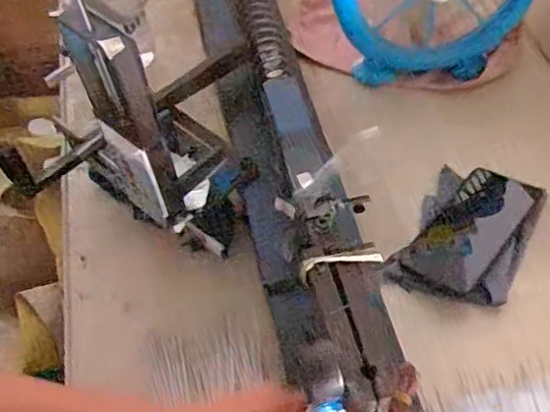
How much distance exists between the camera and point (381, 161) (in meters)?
0.69

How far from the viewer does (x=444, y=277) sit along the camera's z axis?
56.6 cm

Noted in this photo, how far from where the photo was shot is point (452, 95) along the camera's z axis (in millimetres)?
739

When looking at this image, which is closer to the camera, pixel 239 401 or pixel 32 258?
pixel 239 401

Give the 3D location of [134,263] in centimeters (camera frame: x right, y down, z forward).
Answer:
(-14.8, 6.1, 61.6)

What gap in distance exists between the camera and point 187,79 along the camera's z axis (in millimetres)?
655

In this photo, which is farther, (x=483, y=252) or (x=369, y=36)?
(x=369, y=36)

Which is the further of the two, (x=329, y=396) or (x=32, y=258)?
(x=32, y=258)

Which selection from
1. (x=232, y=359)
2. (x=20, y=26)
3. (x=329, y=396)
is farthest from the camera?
(x=20, y=26)

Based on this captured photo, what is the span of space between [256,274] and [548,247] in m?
0.33

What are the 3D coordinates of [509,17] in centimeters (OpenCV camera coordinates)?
(27.7, -22.3, 70.3)

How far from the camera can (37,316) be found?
66.5cm

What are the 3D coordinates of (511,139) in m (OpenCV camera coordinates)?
(0.281, -0.079, 0.698)

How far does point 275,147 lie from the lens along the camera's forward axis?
0.58 metres

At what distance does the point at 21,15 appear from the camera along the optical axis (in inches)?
43.28

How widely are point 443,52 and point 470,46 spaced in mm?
33

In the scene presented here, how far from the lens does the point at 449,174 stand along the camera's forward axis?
653mm

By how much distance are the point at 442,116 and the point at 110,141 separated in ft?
1.42

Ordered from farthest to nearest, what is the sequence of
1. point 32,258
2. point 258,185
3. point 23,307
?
1. point 32,258
2. point 23,307
3. point 258,185

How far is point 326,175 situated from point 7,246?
0.47m

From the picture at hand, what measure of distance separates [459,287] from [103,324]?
35.2cm

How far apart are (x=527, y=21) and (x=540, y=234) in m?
0.26

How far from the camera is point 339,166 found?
0.43m
